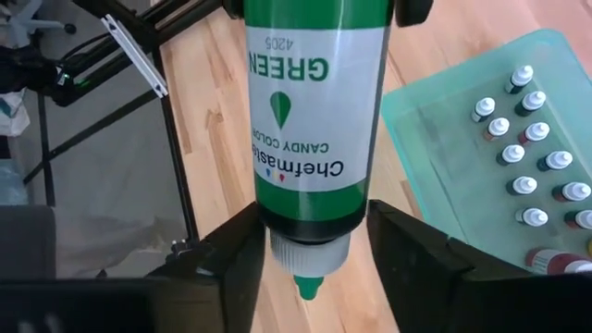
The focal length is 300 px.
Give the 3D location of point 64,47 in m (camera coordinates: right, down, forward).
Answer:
(-1.655, -0.841, 2.145)

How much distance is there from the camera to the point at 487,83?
14.51 inches

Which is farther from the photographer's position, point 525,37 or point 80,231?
point 80,231

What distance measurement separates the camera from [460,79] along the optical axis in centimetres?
37.5

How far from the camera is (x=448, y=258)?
0.216ft

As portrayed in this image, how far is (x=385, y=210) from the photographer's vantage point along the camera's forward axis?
3.78 inches

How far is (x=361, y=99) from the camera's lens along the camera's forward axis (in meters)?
0.065

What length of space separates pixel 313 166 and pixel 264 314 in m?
0.415

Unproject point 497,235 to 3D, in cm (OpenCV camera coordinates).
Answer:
(23.1, 8.1, 34.1)

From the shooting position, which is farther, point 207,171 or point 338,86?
point 207,171

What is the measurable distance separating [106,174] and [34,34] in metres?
1.437

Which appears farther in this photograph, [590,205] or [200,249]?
[590,205]

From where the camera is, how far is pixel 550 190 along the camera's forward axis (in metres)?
0.329

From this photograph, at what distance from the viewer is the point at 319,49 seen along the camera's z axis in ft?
0.190

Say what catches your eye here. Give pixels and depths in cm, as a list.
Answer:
- teal bin [421, 117]: 39.2 cm
- green bottle [314, 110]: 6.5 cm

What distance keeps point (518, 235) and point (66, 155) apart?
94.94 inches

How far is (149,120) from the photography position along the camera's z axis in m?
1.737

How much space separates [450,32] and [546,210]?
24.5 centimetres
